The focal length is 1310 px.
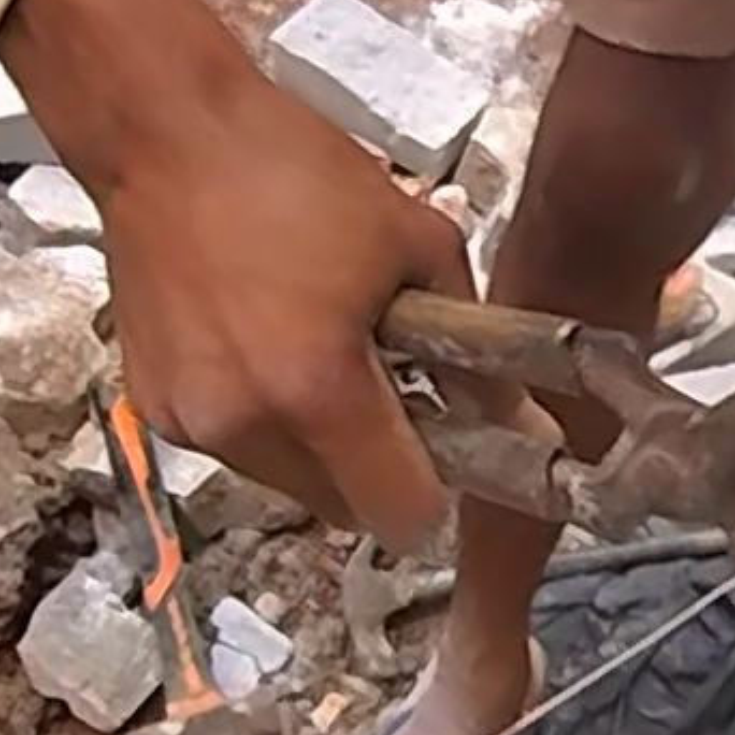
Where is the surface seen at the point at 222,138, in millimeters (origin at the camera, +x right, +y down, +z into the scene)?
(-36, -57, 322)

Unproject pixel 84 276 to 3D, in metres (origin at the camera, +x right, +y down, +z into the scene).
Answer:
(-0.238, -0.077, 1.096)

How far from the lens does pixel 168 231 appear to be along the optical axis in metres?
0.33

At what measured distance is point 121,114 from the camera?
0.33 metres

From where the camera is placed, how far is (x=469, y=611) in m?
0.83

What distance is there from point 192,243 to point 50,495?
0.66 meters

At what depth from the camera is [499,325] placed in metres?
0.30

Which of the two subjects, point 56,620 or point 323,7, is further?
point 323,7

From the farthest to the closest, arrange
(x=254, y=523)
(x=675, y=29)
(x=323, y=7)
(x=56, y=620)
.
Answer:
1. (x=323, y=7)
2. (x=254, y=523)
3. (x=56, y=620)
4. (x=675, y=29)

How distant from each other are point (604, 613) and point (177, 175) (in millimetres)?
691

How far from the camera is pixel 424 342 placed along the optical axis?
31.3cm

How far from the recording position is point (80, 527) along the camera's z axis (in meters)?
0.98

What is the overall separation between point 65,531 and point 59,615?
0.335 feet

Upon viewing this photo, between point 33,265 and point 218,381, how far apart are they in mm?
843

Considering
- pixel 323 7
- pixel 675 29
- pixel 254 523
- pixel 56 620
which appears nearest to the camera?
pixel 675 29

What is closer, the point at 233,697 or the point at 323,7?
the point at 233,697

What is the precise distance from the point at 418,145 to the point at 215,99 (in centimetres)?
92.4

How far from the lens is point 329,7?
1303mm

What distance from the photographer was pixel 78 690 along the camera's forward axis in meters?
0.87

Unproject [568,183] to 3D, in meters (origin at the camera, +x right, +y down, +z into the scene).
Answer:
(0.084, -0.077, 0.553)

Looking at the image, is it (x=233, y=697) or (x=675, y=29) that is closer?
(x=675, y=29)

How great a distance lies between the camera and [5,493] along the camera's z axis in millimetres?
908

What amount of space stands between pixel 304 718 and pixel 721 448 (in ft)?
2.31
